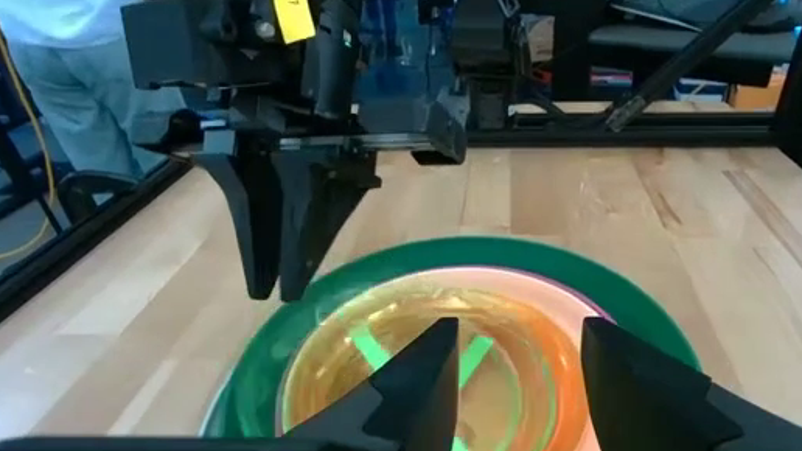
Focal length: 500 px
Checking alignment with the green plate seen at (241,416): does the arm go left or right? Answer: Left
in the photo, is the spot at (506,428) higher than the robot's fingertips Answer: No
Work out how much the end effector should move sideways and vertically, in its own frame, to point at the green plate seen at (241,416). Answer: Left: 12.5 centimetres, then down: 10.7 centimetres
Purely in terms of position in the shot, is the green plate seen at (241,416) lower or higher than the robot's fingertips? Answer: Lower
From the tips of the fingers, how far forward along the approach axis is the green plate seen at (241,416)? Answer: 10.7 centimetres
